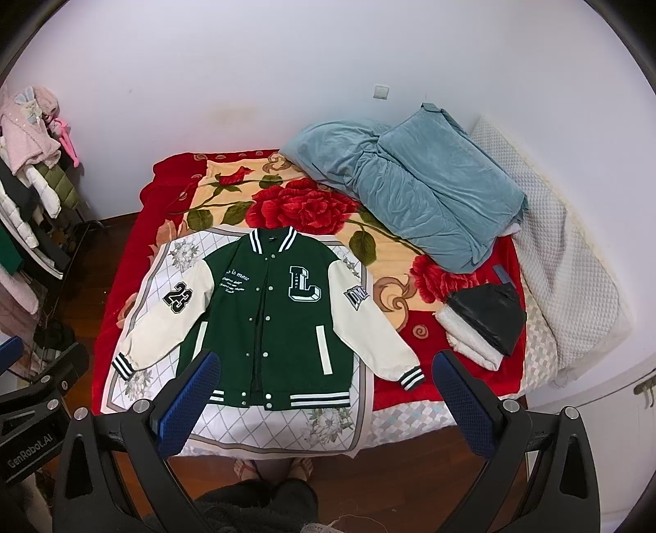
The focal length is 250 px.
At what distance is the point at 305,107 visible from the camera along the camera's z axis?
1.13 metres

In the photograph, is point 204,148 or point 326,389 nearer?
point 326,389

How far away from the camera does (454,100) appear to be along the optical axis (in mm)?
1089

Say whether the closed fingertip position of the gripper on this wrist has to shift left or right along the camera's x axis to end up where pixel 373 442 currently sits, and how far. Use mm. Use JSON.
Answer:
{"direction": "right", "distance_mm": 137}

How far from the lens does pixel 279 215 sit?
1.02 meters

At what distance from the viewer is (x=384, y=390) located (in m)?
0.66

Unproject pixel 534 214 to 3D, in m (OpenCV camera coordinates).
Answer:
(1.007, -0.294, 0.871)

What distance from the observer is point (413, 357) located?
70.1 centimetres

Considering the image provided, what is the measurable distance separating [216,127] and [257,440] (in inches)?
56.98

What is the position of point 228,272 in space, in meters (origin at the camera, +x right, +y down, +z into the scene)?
(-0.334, -0.012, 0.832)

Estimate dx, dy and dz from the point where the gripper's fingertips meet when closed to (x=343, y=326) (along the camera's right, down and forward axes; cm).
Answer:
(5.5, 11.6, 62.1)

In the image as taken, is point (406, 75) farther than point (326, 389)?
Yes

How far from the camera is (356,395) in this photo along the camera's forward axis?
2.076ft

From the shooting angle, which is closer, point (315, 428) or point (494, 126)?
point (315, 428)

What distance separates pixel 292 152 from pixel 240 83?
0.50 meters

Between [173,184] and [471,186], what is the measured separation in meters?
1.41

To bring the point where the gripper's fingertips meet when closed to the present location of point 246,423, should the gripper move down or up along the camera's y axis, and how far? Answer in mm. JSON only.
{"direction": "down", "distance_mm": 349}

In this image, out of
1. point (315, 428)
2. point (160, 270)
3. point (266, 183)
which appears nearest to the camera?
point (315, 428)

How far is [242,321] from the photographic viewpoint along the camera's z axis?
74.2 centimetres

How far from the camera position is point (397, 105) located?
114.7cm

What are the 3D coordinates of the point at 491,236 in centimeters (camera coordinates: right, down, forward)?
(70.2, -16.5, 88.7)

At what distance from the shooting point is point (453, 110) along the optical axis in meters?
1.15

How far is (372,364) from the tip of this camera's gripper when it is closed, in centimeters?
61.9

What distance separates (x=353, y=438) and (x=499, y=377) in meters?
0.53

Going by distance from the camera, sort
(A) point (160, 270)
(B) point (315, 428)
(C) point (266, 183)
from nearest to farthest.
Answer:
(B) point (315, 428)
(A) point (160, 270)
(C) point (266, 183)

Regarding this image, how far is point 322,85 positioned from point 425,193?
77.8 centimetres

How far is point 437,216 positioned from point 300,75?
0.96 meters
